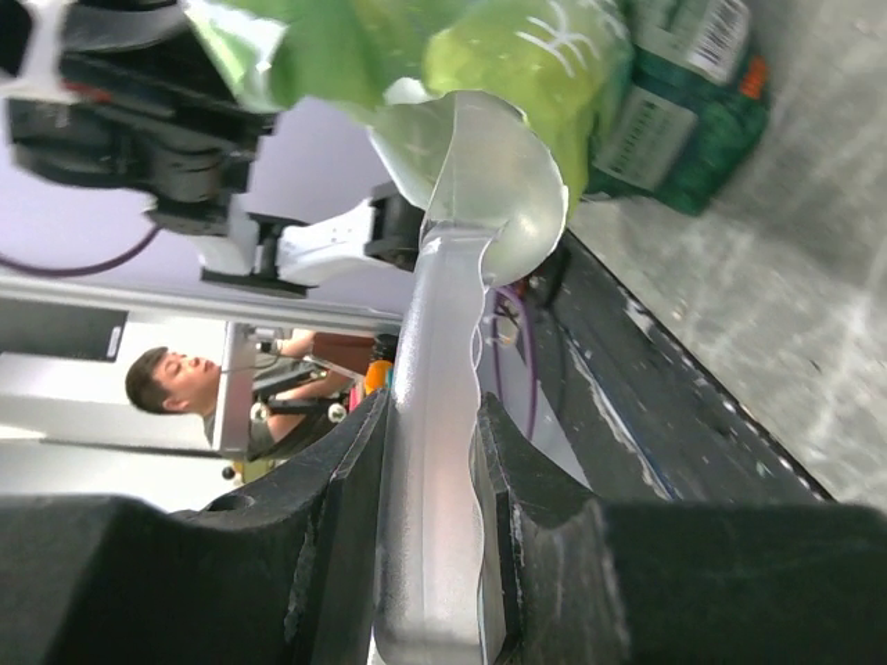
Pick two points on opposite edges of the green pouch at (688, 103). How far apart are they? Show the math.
Real span ≈ 6.3 cm
Edges: (629, 94), (768, 116)
Apparent span = √((768 − 629)² + (116 − 94)²) = 141 px
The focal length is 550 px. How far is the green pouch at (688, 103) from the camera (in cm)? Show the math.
Distance = focal length × real span ÷ apparent span = 550 × 6.3 ÷ 141 = 24.6 cm
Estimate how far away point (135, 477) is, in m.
2.751
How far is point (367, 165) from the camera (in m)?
0.763
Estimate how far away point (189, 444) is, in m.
2.935
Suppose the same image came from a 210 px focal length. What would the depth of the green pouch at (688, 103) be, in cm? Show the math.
Distance = focal length × real span ÷ apparent span = 210 × 6.3 ÷ 141 = 9.4 cm
